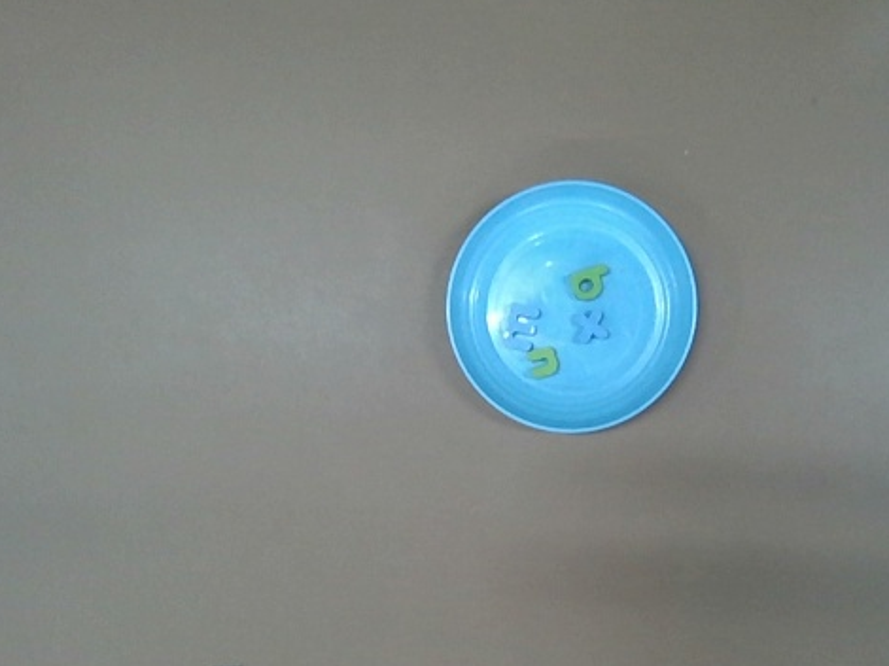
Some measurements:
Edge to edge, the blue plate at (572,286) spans 20.0 cm.
